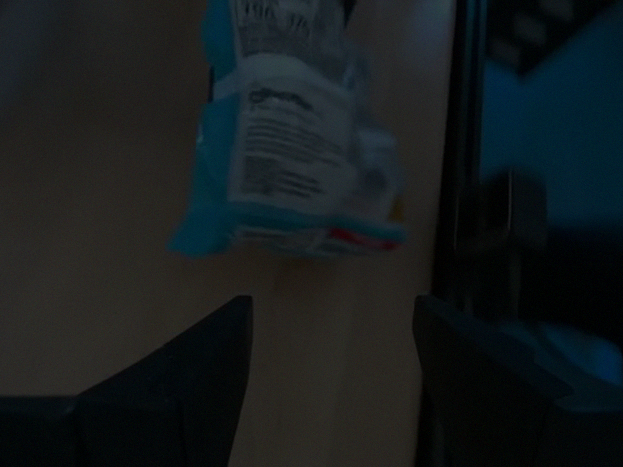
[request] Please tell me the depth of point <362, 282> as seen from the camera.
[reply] Approx. 253 millimetres
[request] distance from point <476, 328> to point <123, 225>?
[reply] Approx. 184 millimetres
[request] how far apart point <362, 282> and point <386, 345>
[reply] Approx. 39 millimetres
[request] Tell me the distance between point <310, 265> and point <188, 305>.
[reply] Approx. 72 millimetres
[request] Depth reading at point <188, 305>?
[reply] Approx. 212 millimetres
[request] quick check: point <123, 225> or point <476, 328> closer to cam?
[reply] Point <476, 328>
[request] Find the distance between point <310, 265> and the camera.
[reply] Approx. 243 millimetres
